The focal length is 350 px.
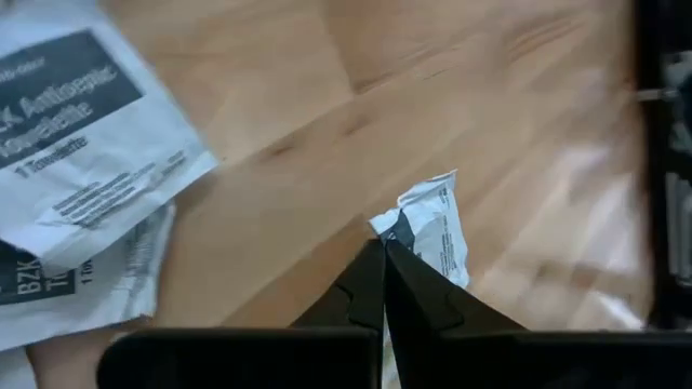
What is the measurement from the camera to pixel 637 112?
377 millimetres

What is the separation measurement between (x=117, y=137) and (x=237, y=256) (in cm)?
5.1

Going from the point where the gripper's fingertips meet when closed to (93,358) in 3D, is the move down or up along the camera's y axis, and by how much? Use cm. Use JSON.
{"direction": "down", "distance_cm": 2.6}

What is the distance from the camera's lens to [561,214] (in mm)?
281

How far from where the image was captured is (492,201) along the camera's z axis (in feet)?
0.71

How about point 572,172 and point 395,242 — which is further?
point 572,172

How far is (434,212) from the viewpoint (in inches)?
5.02

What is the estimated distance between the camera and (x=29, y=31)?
81mm

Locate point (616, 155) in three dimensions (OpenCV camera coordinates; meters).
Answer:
(0.270, -0.043, 0.349)

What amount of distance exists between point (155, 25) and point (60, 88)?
1.21 inches

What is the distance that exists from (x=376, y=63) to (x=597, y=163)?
0.904ft

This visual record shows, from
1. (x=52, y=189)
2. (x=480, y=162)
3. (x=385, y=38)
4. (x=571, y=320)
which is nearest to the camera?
(x=52, y=189)

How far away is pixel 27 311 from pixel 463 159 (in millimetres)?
185

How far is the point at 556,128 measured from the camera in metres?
0.26

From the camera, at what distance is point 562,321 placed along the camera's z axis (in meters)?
0.31

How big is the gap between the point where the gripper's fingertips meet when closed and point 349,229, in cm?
4.1

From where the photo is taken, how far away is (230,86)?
4.45 inches

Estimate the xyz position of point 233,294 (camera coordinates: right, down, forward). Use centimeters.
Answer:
(-4.0, 3.3, 12.0)

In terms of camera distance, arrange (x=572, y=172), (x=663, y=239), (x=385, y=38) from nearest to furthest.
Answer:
1. (x=385, y=38)
2. (x=572, y=172)
3. (x=663, y=239)

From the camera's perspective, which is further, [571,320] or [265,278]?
[571,320]

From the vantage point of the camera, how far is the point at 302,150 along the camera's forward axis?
13.1 centimetres

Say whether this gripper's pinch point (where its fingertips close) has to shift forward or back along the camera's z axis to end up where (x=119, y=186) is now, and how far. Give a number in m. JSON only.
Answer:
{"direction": "back", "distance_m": 0.018}

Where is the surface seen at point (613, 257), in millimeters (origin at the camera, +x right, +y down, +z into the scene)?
(287, 65, 376)

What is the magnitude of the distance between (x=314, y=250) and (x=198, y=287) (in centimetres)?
4.4

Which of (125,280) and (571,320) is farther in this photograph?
(571,320)

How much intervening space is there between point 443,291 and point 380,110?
3.97 inches

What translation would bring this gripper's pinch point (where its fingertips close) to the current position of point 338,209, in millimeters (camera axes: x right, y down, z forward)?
(-14, -14, 35)
